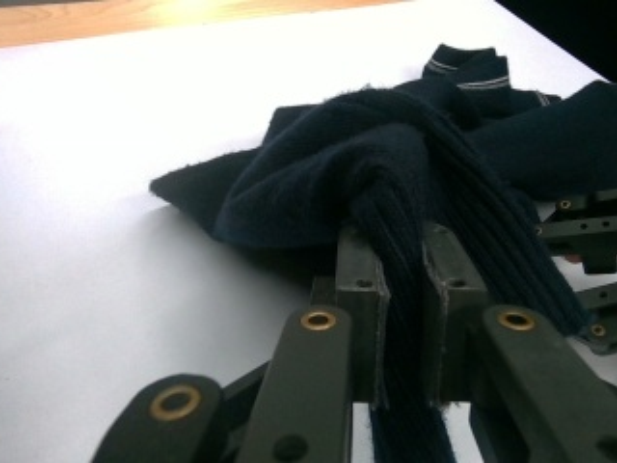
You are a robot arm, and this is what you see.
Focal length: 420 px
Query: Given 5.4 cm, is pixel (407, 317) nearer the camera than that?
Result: nope
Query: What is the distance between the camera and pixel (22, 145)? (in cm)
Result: 27 cm
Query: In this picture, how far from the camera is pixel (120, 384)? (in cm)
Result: 19 cm
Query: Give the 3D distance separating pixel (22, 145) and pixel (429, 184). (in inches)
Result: 10 in
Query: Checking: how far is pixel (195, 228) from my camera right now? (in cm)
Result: 25 cm
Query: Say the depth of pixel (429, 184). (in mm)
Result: 115 mm
